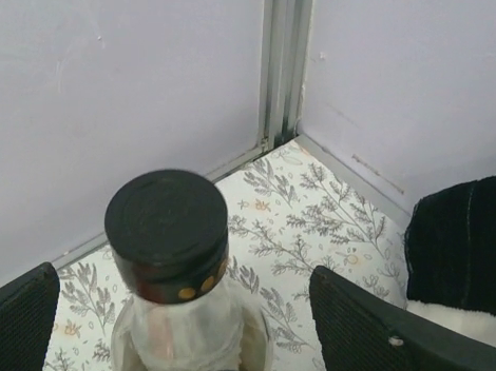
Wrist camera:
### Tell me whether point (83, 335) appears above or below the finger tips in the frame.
In the frame, point (83, 335) is below the finger tips.

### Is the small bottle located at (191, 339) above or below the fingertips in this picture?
The small bottle located at (191, 339) appears below the fingertips in the picture.

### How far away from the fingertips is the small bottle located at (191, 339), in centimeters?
2.1 cm from the fingertips.

